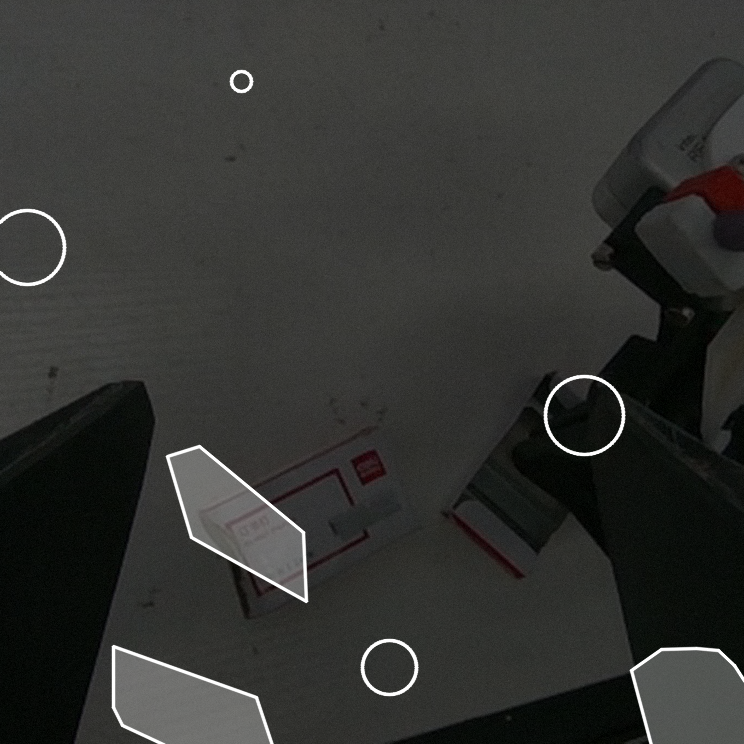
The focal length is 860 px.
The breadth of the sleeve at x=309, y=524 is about 3.9 cm.
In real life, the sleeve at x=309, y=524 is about 6.3 cm long.
